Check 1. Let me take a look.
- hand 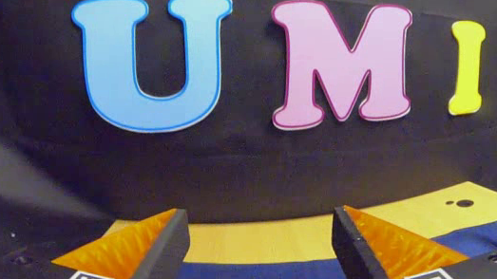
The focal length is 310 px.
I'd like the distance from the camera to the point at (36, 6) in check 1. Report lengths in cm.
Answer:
52.5 centimetres
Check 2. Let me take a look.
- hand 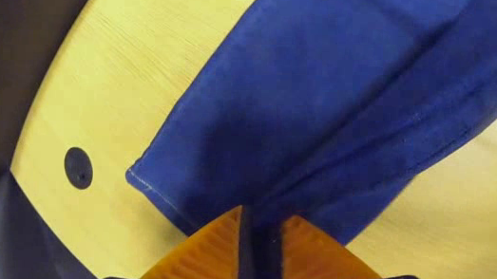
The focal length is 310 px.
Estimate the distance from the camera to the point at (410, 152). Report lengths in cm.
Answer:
18.9 centimetres
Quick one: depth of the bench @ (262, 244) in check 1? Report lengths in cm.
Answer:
68.7 centimetres
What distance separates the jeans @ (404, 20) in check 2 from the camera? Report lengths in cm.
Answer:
19.4 centimetres
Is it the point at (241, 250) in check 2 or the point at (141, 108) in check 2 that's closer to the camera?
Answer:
the point at (241, 250) in check 2
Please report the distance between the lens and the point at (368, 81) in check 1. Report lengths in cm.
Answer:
67.9 centimetres
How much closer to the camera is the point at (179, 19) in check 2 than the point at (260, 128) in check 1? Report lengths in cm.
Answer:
42.2 centimetres
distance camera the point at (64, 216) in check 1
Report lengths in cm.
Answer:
71.7 centimetres
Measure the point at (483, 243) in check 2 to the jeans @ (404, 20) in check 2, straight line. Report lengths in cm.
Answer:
22.3 centimetres
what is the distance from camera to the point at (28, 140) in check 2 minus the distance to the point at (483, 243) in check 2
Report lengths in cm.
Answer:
15.5 centimetres
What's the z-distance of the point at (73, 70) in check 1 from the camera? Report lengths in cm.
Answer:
59.1 centimetres
